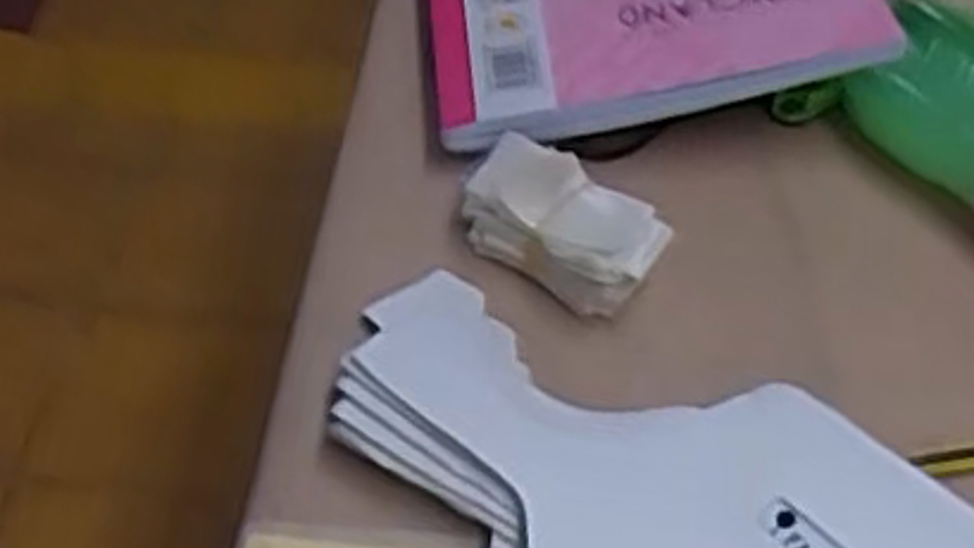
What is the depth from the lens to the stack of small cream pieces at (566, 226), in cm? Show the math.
Edges: (474, 171), (643, 281)
True span across the line of sight: about 7.0 cm
Span in the image = sqrt((643 - 474)^2 + (281 - 171)^2) = 202 px
Focal length: about 1430 px
Depth = focal length * true span / span in the image = 1430 * 7.0 / 202 = 49.6 cm
